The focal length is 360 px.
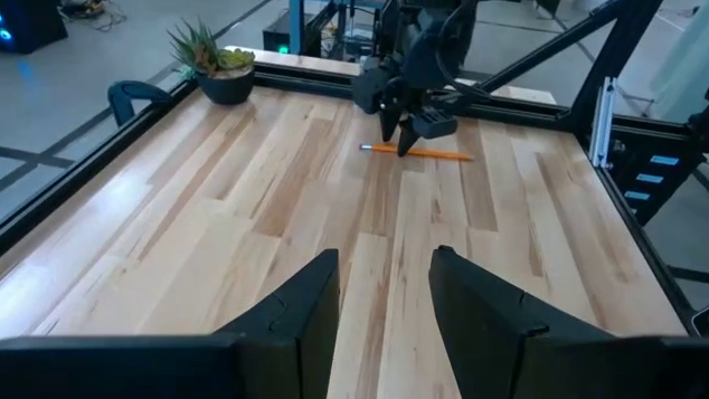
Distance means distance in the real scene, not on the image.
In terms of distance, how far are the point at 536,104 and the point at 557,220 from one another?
32.1cm

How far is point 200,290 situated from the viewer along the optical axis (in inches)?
14.75

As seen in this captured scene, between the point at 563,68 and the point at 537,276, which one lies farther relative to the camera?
the point at 563,68

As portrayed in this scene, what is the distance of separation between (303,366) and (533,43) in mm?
4392

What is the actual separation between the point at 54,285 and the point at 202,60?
0.41 metres

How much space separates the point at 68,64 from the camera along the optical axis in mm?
2666

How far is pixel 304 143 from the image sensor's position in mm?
593

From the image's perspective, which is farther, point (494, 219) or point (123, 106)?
point (123, 106)

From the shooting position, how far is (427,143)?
62.3cm

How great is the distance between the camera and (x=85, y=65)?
2.67 meters

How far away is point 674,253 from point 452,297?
2.21 meters

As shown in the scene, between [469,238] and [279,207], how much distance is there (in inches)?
9.80

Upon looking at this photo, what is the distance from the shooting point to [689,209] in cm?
195.8

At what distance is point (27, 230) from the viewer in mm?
409

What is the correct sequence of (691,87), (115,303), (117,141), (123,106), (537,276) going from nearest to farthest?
(115,303), (537,276), (117,141), (123,106), (691,87)

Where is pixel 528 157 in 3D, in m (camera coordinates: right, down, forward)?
(0.299, -0.073, 0.618)

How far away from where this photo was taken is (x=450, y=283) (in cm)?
8.9

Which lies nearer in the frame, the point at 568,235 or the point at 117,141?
the point at 568,235

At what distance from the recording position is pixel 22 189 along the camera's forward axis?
5.507ft

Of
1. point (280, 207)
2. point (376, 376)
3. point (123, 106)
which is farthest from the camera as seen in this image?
point (123, 106)

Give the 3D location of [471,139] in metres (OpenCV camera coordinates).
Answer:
(0.210, -0.108, 0.648)

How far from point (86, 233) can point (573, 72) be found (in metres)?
3.58

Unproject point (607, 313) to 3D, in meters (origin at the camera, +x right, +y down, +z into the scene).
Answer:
(0.279, 0.126, 0.392)
